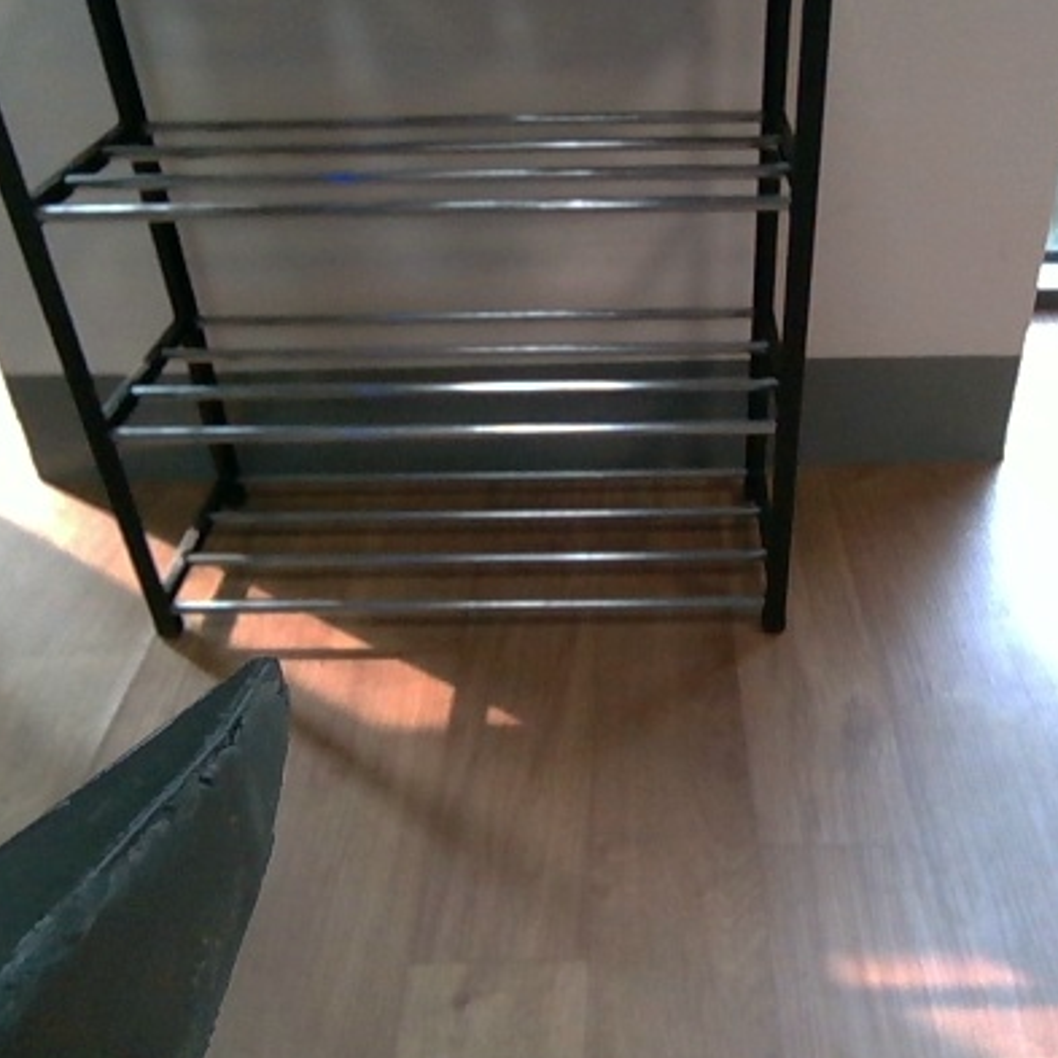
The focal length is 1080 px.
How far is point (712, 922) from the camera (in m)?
0.636
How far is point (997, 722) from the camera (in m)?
0.758
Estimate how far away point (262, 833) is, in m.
0.092
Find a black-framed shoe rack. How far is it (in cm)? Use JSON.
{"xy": [254, 370], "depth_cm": 96.8}
